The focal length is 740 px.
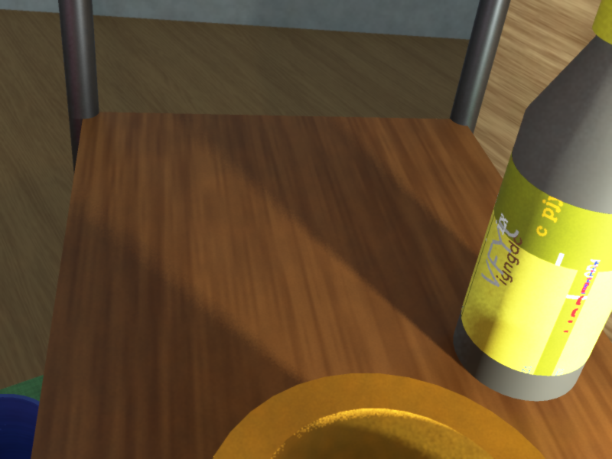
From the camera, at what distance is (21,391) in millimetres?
622

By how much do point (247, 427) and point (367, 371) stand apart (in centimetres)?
9.7

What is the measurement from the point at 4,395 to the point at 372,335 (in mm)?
316

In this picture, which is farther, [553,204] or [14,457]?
[14,457]

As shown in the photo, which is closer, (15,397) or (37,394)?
(15,397)

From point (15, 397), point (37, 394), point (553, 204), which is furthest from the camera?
point (37, 394)

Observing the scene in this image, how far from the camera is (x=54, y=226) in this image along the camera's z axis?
1840mm

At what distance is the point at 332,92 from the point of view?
2602 millimetres

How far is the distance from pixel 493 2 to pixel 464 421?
0.289 m

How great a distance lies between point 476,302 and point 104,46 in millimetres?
2632

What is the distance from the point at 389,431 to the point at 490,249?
8.6cm

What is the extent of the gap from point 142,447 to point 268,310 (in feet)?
0.279

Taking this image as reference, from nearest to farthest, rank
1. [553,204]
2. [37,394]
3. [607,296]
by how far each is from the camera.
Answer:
1. [553,204]
2. [607,296]
3. [37,394]

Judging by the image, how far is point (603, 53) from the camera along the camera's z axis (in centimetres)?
23.1

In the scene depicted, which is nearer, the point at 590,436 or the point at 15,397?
the point at 590,436

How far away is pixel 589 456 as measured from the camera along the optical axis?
0.277 m

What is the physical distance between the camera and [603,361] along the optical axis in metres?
0.319

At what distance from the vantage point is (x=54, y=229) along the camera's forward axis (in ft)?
6.014

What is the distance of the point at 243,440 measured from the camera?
0.683ft

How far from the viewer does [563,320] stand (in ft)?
0.885

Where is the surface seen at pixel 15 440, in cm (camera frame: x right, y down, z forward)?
(-20.8, 15.1, 53.2)

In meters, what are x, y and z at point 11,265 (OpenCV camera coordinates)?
(-0.679, 0.084, 1.709)

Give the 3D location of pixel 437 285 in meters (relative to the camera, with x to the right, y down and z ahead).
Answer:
(0.061, 0.026, 0.347)
